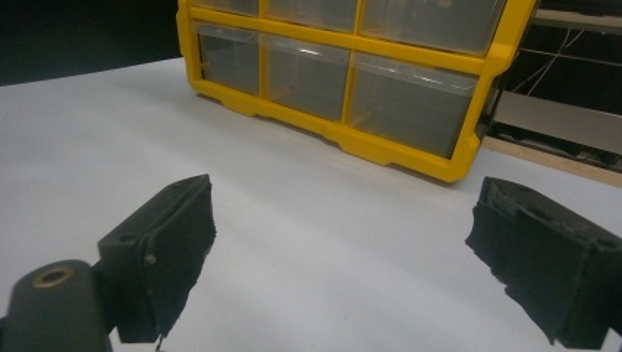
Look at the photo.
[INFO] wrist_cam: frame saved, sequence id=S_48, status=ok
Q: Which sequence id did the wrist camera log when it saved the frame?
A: S_48
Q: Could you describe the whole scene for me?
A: Two dark gripper fingers reach in from the left and right over a plain white surface. Beyond them stands a yellow-framed organizer with see-through drawers. The background is dark on the left, with some shelving and thin cables on the right.
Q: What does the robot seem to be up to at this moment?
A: The gripper is held open with nothing between its fingers, facing a small drawer unit, but the exact task isn't clear.
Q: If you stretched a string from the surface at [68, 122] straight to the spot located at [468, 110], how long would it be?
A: about 43.2 centimetres
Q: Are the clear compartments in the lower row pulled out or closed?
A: They look closed.
